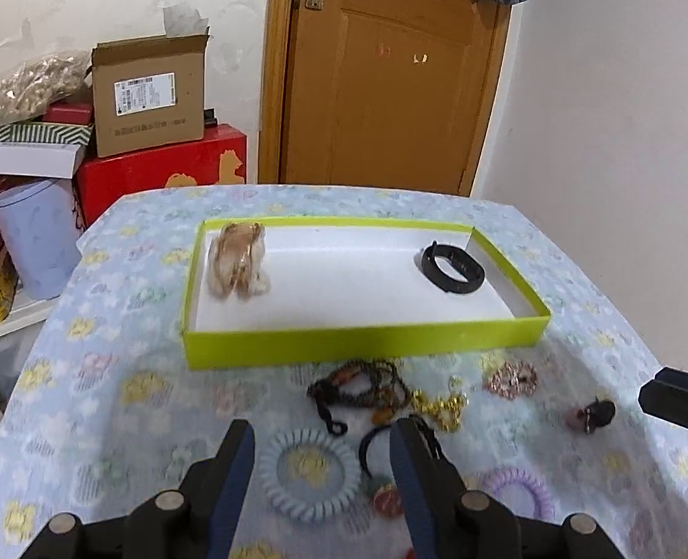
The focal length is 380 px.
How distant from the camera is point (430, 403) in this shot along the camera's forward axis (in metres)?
0.227

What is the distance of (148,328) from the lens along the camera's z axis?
24.8 centimetres

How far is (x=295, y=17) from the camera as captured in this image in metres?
0.811

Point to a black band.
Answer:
(452, 267)

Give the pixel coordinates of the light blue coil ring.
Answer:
[311, 480]

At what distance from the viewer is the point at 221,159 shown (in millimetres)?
815

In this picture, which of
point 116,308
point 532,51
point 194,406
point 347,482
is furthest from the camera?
point 532,51

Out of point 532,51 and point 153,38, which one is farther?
point 532,51

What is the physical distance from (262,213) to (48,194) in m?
0.488

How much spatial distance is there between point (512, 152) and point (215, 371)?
1.508 meters

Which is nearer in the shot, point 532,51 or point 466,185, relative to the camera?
point 532,51

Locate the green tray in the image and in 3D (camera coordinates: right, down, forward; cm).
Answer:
(363,343), at (1.2, 4.1, 23.9)

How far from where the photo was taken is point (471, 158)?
1429 mm

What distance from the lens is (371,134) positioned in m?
1.140

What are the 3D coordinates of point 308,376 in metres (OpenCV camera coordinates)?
(-0.023, 0.062, 0.234)

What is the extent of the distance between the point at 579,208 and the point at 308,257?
1.213m

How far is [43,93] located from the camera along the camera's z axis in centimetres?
46.6

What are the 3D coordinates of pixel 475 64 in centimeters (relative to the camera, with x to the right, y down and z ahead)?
(49.2, -80.9, 117.4)

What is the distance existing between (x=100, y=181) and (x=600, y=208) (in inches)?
57.10

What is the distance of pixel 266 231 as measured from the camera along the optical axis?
34.2 cm
